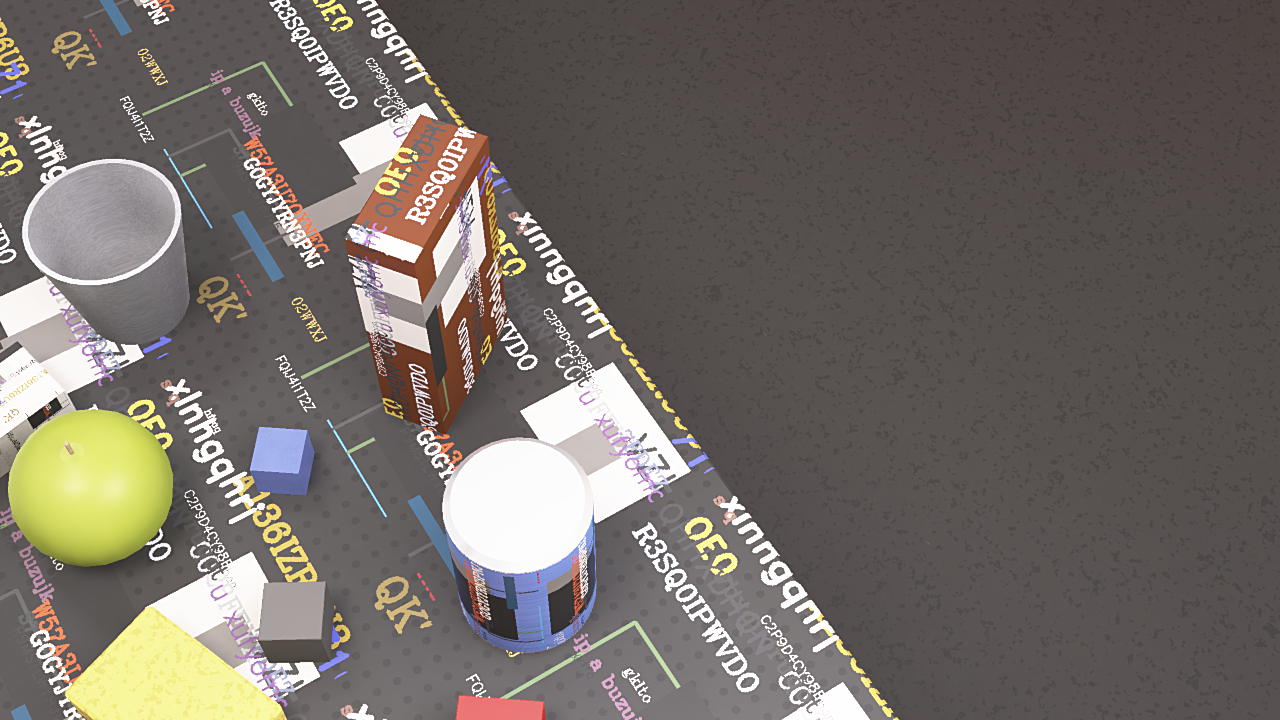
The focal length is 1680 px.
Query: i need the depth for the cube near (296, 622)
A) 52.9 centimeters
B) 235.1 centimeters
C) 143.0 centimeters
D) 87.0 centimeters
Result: D) 87.0 centimeters
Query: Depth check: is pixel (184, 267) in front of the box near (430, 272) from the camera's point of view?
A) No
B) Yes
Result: A) No
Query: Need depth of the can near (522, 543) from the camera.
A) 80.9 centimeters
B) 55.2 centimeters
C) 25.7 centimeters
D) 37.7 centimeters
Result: A) 80.9 centimeters
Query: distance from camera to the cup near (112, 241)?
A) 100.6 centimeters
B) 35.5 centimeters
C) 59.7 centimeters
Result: A) 100.6 centimeters
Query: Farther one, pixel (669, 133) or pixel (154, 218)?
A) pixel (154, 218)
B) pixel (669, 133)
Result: B) pixel (669, 133)
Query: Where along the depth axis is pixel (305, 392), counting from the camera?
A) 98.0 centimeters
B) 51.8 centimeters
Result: A) 98.0 centimeters
